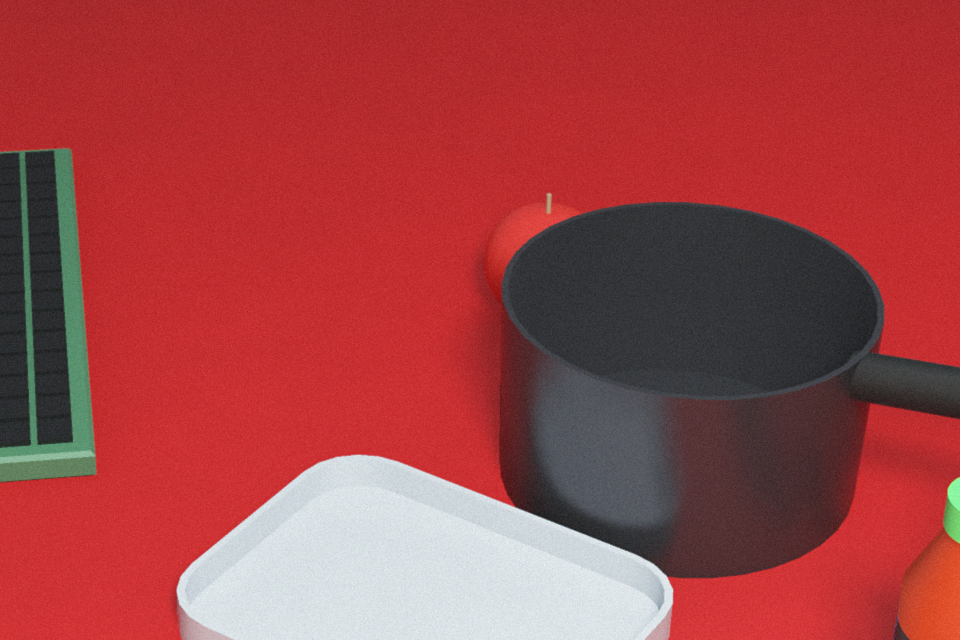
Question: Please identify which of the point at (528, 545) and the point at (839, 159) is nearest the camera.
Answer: Closer: the point at (528, 545)

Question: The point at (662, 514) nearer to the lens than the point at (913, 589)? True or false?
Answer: false

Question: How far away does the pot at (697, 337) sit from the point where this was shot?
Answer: Around 117.7 cm.

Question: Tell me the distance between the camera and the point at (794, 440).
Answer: The point at (794, 440) sits about 102.3 cm away.

